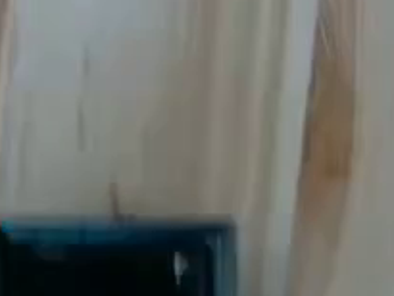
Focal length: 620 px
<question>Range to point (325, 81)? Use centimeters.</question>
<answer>about 19.0 centimeters</answer>
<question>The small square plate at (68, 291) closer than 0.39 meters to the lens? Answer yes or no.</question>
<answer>yes</answer>
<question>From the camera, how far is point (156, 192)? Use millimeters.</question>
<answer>about 175 millimeters</answer>
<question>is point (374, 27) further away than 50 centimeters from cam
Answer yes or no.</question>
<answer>no</answer>
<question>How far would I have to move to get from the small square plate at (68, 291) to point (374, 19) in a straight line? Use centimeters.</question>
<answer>about 11.9 centimeters</answer>
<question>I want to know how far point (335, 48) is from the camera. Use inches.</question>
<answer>about 7.6 inches</answer>
